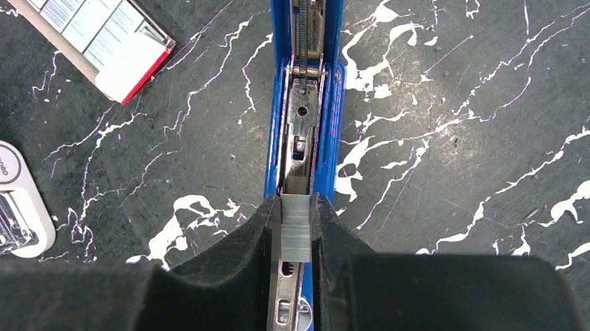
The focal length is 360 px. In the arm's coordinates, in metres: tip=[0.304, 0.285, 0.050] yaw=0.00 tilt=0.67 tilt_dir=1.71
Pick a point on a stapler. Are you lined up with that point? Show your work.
Stapler: pixel (0, 195)
Where the gripper would land if lowered vertically: (296, 199)
Error right in the image ≈ -0.155 m
Error up in the image ≈ -0.007 m
Image right, in the arm's axes = (cos(yaw), sin(yaw)) = (cos(0.00), sin(0.00)) = (1.000, 0.000)
Image up, in the arm's axes = (-sin(yaw), cos(yaw)) = (0.000, 1.000)
Move = error right * image right + error up * image up = -0.155 * (1.000, 0.000) + (-0.007) * (0.000, 1.000) = (-0.155, -0.007) m
New position = tip + move = (0.304, 0.285) + (-0.155, -0.007) = (0.149, 0.278) m
Length of the move = sqrt((-0.155)^2 + (-0.007)^2) = 0.155 m
Lined up (within 0.02 m)? 0.155 >= 0.02, so no
